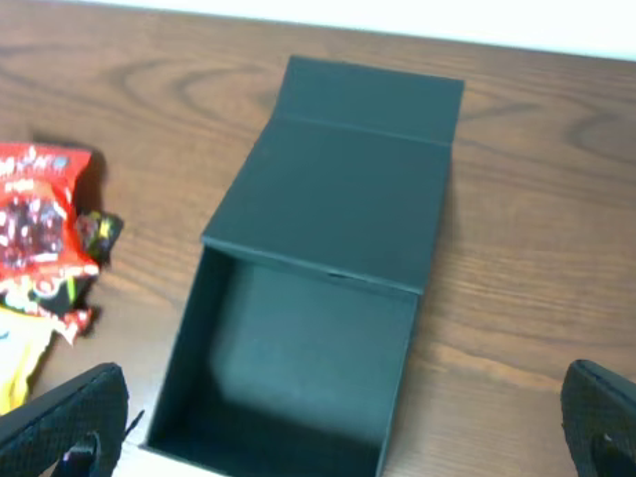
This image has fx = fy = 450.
Question: Estimate how far the spot at pixel (527, 73) lies from the spot at pixel (65, 279) in the physical scene. Roughly is fine.
Answer: 0.55 m

Question: Estimate how far the spot at pixel (200, 301) lies from the spot at pixel (621, 101) in the physical scene. Roughly is fine.
Answer: 0.47 m

Question: Estimate how far the spot at pixel (613, 179) lies from the spot at pixel (24, 46) in the physical scene. Roughly is fine.
Answer: 0.73 m

Question: Need the closer of the spot at pixel (65, 279) and the spot at pixel (24, 46) to the camera.
Answer: the spot at pixel (65, 279)

Question: How much distance separates the camera from the spot at pixel (621, 101)? Roughly is fine.
Answer: 0.44 m

